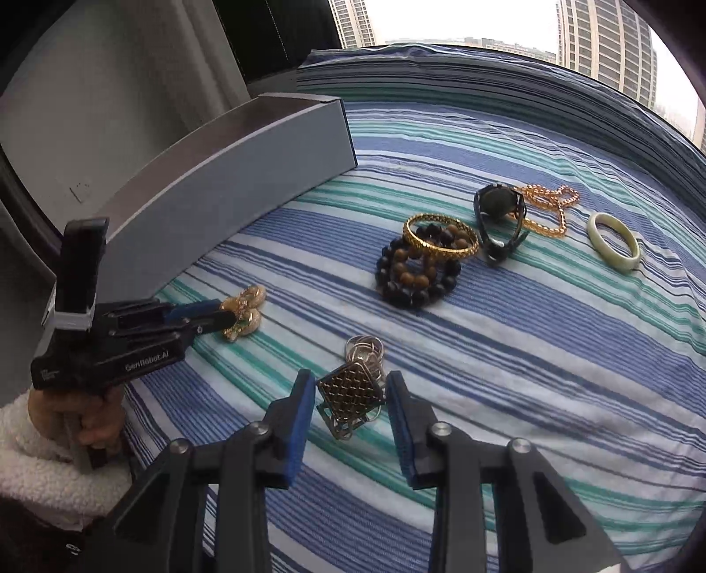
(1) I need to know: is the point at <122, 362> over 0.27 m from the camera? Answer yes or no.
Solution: no
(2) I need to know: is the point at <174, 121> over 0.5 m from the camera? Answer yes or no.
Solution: yes
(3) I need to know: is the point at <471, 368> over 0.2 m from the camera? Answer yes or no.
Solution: no
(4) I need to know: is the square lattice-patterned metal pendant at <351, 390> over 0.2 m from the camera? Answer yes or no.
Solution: no
